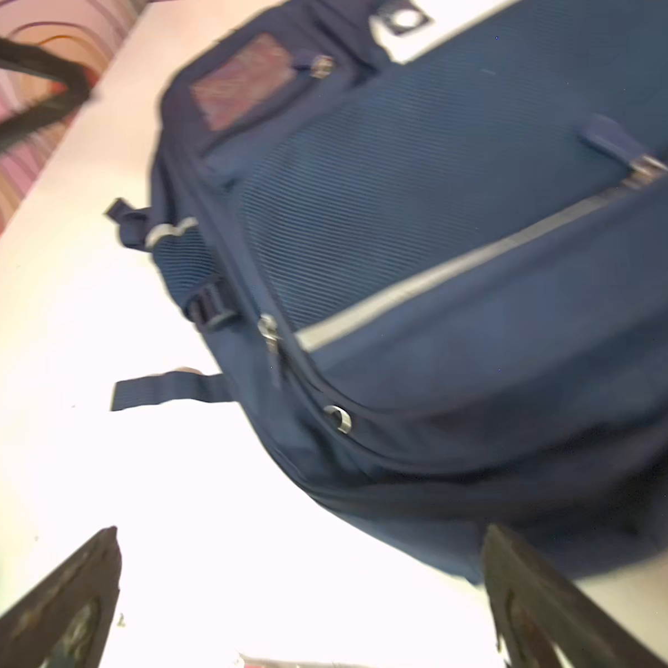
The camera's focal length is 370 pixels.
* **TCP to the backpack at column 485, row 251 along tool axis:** 10.9 cm
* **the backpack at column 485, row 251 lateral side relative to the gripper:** right
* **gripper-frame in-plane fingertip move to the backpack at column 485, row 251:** right by 7.9 cm, up by 4.2 cm
